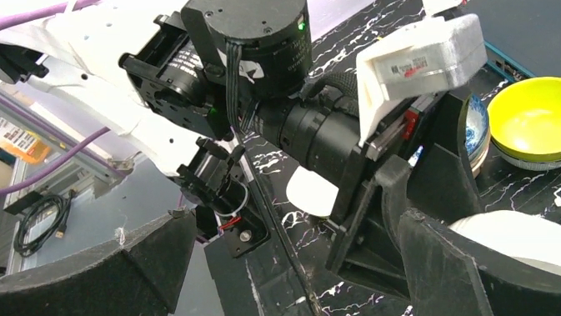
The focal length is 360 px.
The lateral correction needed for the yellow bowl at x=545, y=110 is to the right.
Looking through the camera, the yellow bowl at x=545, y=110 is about 44.2 centimetres away.
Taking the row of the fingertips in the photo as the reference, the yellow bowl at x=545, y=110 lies above it.
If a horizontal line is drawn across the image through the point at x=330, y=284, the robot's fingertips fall above it.
